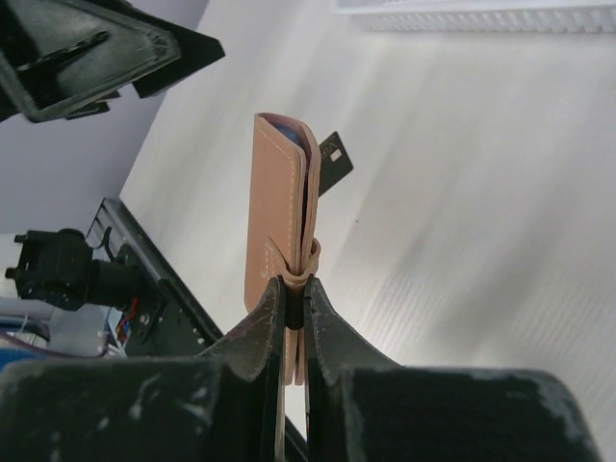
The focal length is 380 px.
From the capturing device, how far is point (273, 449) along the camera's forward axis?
62mm

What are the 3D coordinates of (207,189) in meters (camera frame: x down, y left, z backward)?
(-0.060, 0.133, -0.501)

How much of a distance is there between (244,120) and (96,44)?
29.6 cm

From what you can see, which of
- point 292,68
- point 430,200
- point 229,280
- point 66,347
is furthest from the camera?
point 66,347

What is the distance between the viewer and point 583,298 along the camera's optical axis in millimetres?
199

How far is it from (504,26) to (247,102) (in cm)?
31.8

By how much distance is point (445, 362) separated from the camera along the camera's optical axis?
9.36 inches

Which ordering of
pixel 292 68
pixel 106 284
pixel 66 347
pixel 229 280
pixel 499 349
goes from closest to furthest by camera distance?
pixel 499 349, pixel 229 280, pixel 292 68, pixel 106 284, pixel 66 347

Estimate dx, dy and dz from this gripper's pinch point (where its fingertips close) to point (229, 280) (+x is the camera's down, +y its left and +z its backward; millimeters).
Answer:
(31, 82, -265)

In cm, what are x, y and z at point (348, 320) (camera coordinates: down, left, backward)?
(6.7, -3.2, -29.6)

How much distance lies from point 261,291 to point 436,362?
0.452ft

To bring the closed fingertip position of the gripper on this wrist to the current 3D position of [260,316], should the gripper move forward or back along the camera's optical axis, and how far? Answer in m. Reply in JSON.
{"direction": "back", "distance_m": 0.048}

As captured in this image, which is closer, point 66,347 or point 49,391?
point 49,391

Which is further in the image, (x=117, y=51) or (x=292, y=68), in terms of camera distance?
(x=292, y=68)

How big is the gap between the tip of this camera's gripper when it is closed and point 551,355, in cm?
15.2

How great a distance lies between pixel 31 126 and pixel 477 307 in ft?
2.529

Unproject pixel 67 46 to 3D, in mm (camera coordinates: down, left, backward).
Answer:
(-97, 124, -193)

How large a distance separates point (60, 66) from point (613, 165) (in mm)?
303

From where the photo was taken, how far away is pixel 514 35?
267mm

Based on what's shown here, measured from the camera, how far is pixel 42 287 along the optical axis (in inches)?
17.23

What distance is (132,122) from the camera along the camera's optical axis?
29.81 inches

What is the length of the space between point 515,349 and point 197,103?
0.556 m

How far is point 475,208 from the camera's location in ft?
0.826

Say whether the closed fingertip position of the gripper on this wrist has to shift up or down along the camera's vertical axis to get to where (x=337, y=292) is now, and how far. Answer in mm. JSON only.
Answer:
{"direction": "down", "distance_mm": 27}

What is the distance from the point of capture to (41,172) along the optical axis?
69.7 cm

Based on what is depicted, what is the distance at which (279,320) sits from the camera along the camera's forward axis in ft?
0.324

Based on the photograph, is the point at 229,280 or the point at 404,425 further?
the point at 229,280
